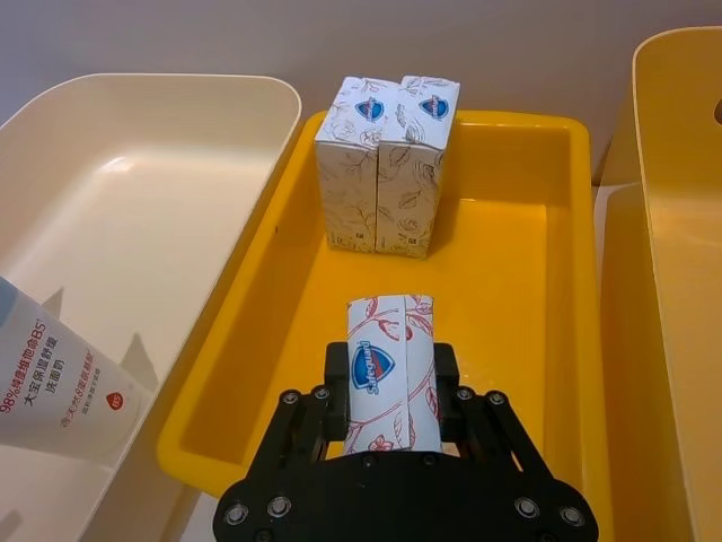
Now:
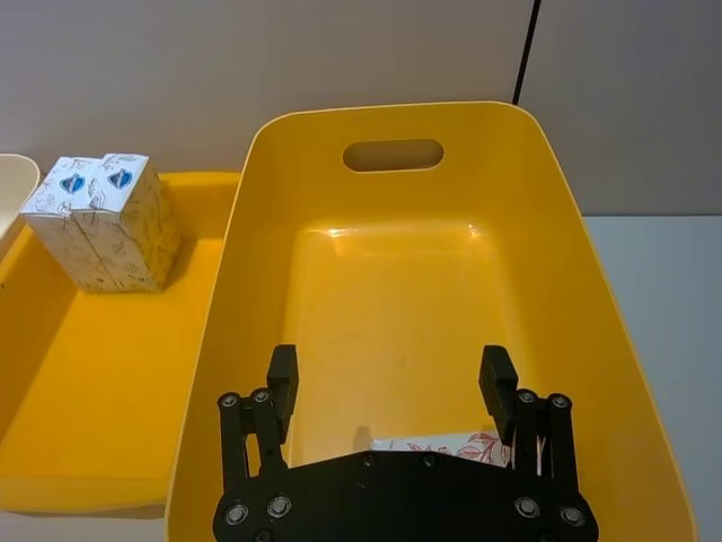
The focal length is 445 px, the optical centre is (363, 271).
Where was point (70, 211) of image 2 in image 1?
[376, 143]
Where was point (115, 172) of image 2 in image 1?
[426, 98]
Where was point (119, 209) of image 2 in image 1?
[442, 145]
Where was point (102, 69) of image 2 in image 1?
out of view
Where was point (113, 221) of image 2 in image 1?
[427, 162]
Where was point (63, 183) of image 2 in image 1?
[359, 108]
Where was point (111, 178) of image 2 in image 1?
[423, 106]
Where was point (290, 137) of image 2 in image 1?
[662, 68]
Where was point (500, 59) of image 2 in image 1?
out of view
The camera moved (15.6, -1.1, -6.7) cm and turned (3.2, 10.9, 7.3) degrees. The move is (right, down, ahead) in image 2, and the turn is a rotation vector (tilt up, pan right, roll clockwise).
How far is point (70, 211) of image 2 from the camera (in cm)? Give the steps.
Same point in image 1: (376, 143)
Lens distortion: small
Corrected for the turn = (376, 143) rotated by (-3.2, -10.9, -7.3) degrees = (276, 173)
Shift in x = 276 - 70 = 206 px
Pixels from centre = 276 - 363 = -87 px
Depth = (focal length × move right - pixels from centre × move ahead) / shift = (445 × 15.6 - (-87) × (-6.7)) / 206 = (6942 - 582.9) / 206 = 6359.1 / 206 = 30.9 cm
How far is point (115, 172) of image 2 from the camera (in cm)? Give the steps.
Same point in image 1: (426, 98)
Lens distortion: small
Corrected for the turn = (426, 98) rotated by (-3.2, -10.9, -7.3) degrees = (320, 126)
Shift in x = 320 - 115 = 205 px
Pixels from centre = 320 - 363 = -43 px
Depth = (focal length × move right - pixels from centre × move ahead) / shift = (445 × 15.6 - (-43) × (-6.7)) / 205 = (6942 - 288.1) / 205 = 6653.9 / 205 = 32.5 cm
